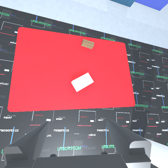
For this image, is the camera closer to point (94, 25) or not, when compared with the block @ (82, 82)?
Answer: no
How much distance lies between point (113, 116) and the block @ (82, 82), point to point? Roughly is fine. Tell me briefly.
Answer: A straight line from point (113, 116) to the block @ (82, 82) would be 221 mm long.
How far is point (88, 80) located from point (108, 30)? Roughly is fine. Tell me briefly.
Answer: Point (88, 80) and point (108, 30) are 1575 mm apart.
Quick one: depth of point (110, 30)? Roughly is fine. Tell me briefly.
Answer: Relative to the camera, point (110, 30) sits at a depth of 1686 mm.
Need depth of point (36, 32) from the camera. Roughly is fine. Tell me briefly.
Answer: The z-distance from the camera to point (36, 32) is 451 mm.
Please tell me the depth of point (88, 80) as seen from the camera. Roughly is fine. Tell me briefly.
Answer: Relative to the camera, point (88, 80) sits at a depth of 440 mm.
distance from point (75, 58) to point (94, 25)? Roughly is fine. Tell me briefly.
Answer: Measured in 3D, the distance from point (75, 58) to point (94, 25) is 1424 mm.
